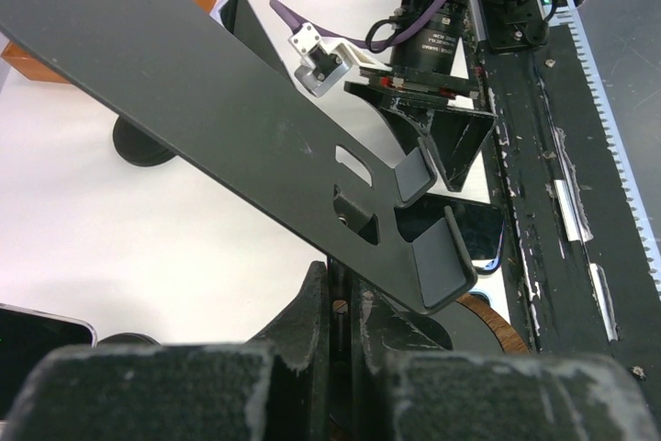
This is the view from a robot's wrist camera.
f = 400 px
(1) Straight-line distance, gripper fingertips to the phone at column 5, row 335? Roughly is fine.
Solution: 252 millimeters
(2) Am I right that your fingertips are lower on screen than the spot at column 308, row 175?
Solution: yes
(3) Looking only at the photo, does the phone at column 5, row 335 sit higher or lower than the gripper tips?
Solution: lower
